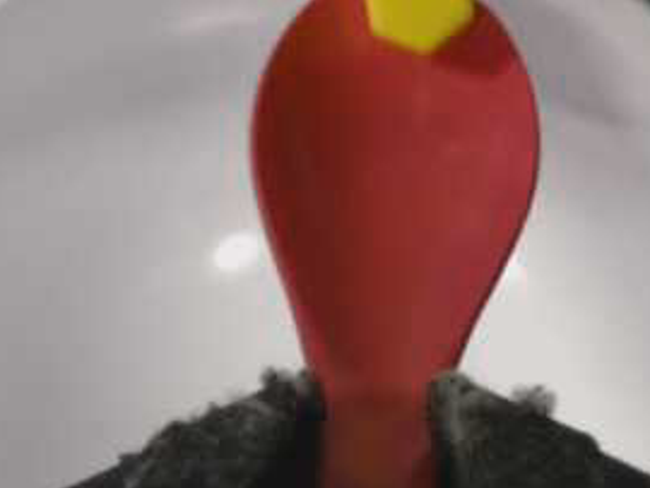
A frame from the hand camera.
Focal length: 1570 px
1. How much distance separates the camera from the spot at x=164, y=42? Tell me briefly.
Looks like 252 mm.
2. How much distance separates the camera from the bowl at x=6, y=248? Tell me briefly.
Looks like 259 mm.
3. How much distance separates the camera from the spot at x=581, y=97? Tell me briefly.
Looks like 242 mm.
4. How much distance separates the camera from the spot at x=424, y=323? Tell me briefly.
Looks like 162 mm.
